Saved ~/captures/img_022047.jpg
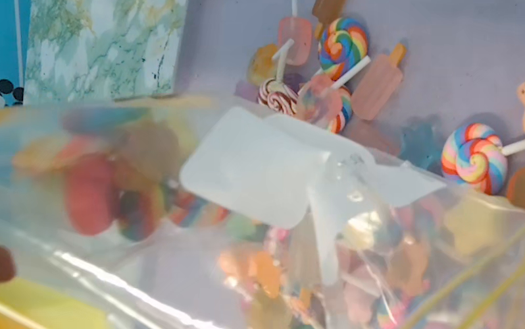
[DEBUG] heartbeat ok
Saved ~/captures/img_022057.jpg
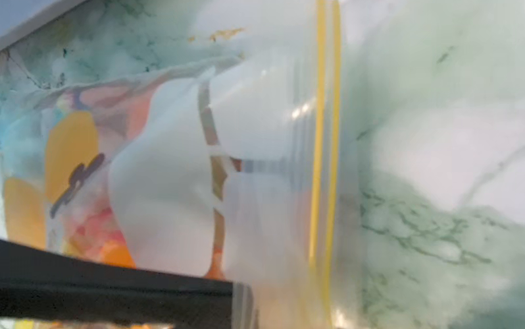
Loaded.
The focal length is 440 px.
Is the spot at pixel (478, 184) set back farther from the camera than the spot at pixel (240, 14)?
no
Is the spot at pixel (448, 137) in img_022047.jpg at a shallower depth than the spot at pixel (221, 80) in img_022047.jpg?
yes
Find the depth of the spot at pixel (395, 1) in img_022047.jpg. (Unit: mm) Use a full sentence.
The camera sees the spot at pixel (395, 1) in img_022047.jpg at a depth of 199 mm.
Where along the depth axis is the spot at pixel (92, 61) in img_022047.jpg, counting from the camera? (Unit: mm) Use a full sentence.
The distance between the camera and the spot at pixel (92, 61) in img_022047.jpg comes out to 453 mm.
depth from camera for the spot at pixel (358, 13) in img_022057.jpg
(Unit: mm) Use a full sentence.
The range from the camera to the spot at pixel (358, 13) in img_022057.jpg is 111 mm.
